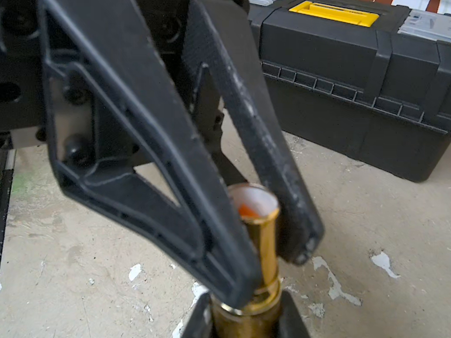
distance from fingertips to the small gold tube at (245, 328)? 21 mm
